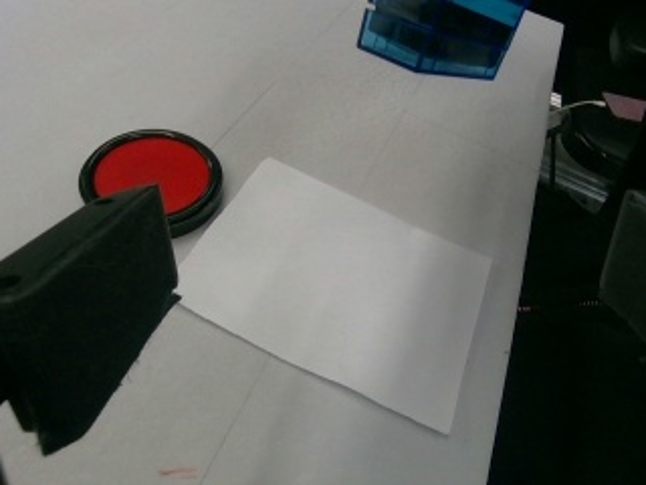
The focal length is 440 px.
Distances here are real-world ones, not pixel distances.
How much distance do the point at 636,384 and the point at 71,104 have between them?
36.0 cm

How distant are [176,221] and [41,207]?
6.9 centimetres

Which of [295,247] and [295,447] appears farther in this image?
[295,247]

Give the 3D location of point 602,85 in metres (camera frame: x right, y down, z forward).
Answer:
(0.565, -0.317, 0.835)

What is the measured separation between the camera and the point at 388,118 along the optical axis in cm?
31.2

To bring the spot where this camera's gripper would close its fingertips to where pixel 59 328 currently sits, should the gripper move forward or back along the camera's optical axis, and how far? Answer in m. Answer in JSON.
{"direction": "back", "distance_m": 0.045}

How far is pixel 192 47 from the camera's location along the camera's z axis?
12.71 inches

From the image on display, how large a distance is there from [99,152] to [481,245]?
21.7 cm

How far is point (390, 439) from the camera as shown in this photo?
187 mm

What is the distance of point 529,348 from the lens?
0.802 ft

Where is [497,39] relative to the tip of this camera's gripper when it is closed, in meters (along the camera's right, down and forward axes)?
(0.038, -0.056, 0.019)

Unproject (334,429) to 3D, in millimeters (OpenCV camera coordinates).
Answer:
(5, 79, 186)

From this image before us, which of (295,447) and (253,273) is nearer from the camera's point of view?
(295,447)

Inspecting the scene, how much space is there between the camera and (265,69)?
321mm

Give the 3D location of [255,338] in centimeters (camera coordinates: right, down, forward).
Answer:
(-3.0, 4.4, 20.4)

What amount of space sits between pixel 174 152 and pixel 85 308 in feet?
0.64

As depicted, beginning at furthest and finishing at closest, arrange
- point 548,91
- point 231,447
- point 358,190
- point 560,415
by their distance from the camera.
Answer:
point 548,91 → point 358,190 → point 560,415 → point 231,447

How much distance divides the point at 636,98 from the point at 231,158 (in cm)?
89.1

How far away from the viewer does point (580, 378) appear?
0.23 m

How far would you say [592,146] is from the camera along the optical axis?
0.71 metres

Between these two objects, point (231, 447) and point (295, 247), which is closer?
point (231, 447)

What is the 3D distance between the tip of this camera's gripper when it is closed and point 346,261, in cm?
12.8

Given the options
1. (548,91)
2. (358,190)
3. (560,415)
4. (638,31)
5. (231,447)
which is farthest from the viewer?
(548,91)

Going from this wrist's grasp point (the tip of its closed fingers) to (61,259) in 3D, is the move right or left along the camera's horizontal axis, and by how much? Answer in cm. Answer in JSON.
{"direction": "left", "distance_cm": 5.0}

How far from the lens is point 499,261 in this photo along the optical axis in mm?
252

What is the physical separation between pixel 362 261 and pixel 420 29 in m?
0.14

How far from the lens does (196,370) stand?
193 mm
